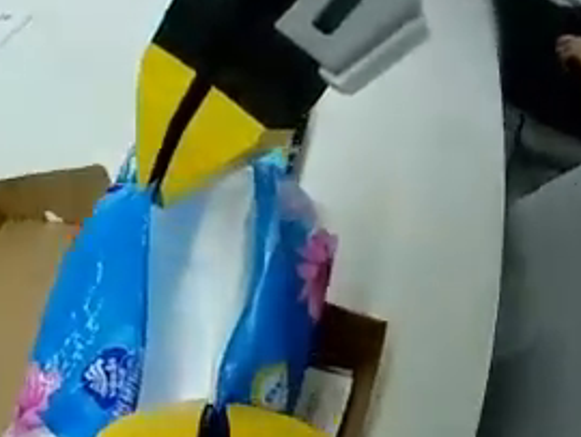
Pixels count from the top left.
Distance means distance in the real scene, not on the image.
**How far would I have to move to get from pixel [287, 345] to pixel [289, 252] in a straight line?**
The actual distance between pixel [287, 345] and pixel [289, 252] is close to 2.9 centimetres.

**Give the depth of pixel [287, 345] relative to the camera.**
The image puts pixel [287, 345] at a depth of 13.7 centimetres.

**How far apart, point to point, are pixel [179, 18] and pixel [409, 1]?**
The distance of pixel [179, 18] from pixel [409, 1] is about 6.6 centimetres.

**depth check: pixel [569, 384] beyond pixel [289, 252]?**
Yep

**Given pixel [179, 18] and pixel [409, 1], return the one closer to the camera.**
Weighing pixel [179, 18] against pixel [409, 1] for camera distance, the nearer is pixel [409, 1].

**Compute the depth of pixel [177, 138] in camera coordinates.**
The z-distance from the camera to pixel [177, 138] is 13.6 centimetres.

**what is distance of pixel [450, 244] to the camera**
In this image, the depth of pixel [450, 244] is roughly 36.9 centimetres.

